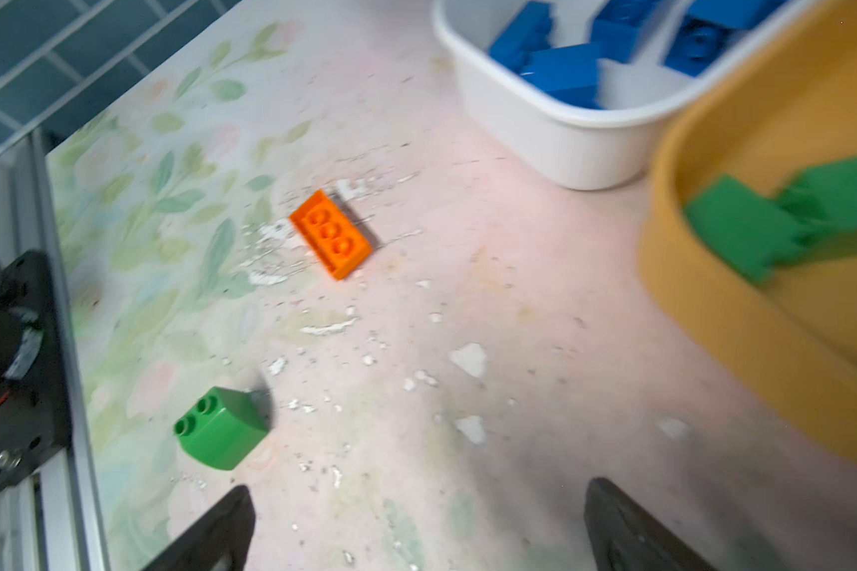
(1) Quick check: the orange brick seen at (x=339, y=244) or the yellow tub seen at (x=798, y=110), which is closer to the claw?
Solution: the orange brick
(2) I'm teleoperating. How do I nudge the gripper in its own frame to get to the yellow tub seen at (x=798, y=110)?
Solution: 21.6cm right; 9.5cm up; 15.1cm forward
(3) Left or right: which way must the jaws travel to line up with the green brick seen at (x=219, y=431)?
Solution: left
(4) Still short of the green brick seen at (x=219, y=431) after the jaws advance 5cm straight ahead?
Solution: yes
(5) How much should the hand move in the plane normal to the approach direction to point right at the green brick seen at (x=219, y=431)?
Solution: 10.9cm left; 5.7cm down
